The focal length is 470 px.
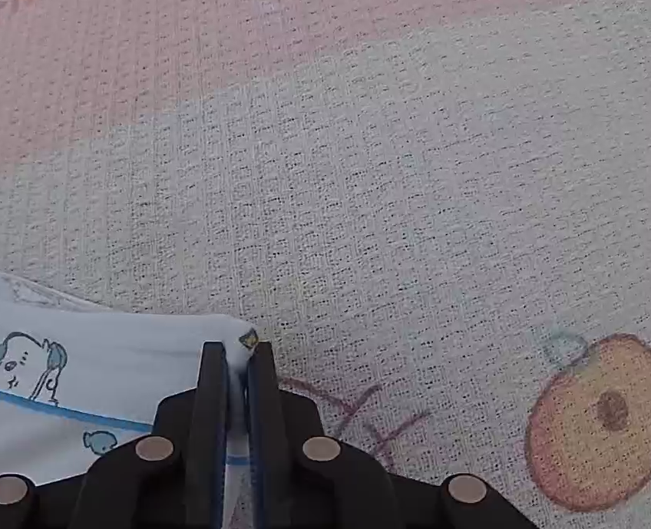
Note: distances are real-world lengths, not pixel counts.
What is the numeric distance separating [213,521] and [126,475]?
1.6 centimetres

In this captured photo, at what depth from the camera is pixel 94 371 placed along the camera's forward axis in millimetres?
137

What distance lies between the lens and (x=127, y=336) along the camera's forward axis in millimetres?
141

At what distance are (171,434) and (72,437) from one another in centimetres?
7.3

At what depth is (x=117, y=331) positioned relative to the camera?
142mm

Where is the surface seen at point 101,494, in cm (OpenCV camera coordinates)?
(-3.3, 3.7, 6.1)

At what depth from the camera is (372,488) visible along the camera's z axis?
2.76 inches

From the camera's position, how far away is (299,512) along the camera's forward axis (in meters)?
0.07

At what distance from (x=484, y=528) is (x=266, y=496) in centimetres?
3.6

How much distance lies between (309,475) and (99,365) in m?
0.10

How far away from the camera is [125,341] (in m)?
0.14

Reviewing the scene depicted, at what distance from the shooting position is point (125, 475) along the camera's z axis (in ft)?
0.22

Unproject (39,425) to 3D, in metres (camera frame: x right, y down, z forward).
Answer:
(-0.093, 0.056, 0.130)

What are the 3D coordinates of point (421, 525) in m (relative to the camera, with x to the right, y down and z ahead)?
(0.017, 0.042, 0.068)

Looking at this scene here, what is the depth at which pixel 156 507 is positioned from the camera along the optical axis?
0.07 meters

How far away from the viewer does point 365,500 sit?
0.07m
